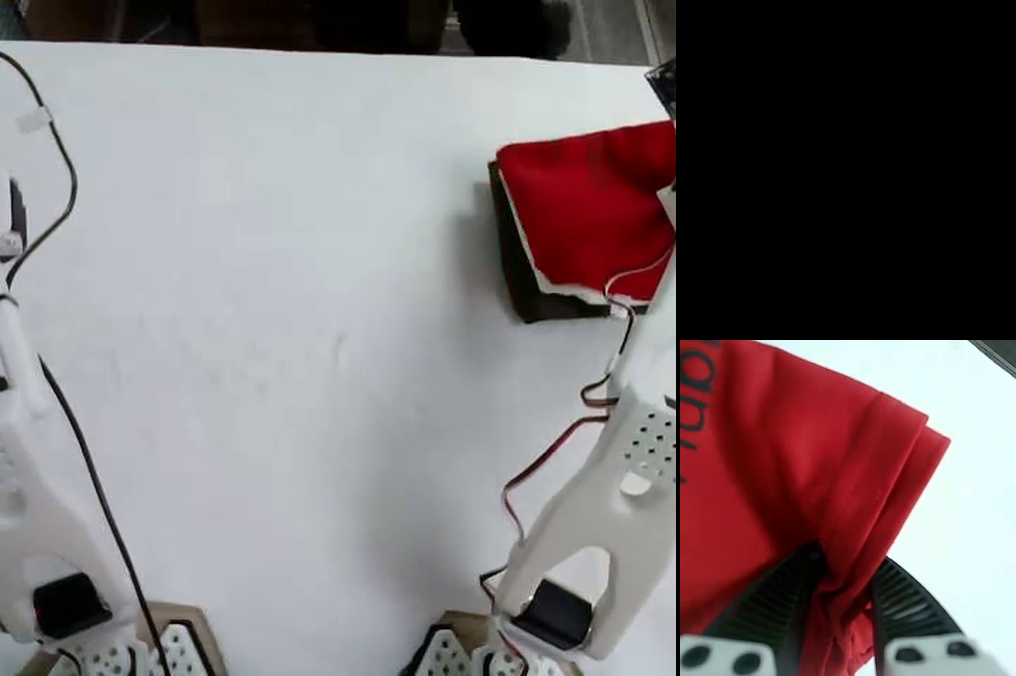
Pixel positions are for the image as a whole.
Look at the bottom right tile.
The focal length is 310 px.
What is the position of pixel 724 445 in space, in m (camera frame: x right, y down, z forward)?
(-0.050, -0.025, 0.129)

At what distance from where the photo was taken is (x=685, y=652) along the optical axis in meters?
0.074

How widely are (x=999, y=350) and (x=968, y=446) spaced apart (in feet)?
4.608

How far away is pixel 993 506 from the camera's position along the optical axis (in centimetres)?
28.2

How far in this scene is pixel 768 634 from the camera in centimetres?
8.4

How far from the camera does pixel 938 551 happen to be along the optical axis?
0.825ft

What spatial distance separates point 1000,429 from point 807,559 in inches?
9.78

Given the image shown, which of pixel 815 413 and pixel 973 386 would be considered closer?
pixel 815 413

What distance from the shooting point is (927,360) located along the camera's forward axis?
254mm

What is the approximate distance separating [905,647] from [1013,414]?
29.3cm

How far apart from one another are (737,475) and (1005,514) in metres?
0.249

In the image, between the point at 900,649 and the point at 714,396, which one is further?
the point at 714,396

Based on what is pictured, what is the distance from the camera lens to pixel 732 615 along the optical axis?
90mm

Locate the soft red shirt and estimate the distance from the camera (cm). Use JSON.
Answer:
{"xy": [730, 480], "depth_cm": 13.1}

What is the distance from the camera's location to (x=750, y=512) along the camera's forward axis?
13.5 centimetres

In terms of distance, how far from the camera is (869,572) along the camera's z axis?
113 mm

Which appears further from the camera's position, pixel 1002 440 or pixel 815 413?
pixel 1002 440

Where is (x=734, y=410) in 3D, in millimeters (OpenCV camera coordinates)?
(-45, -39, 127)
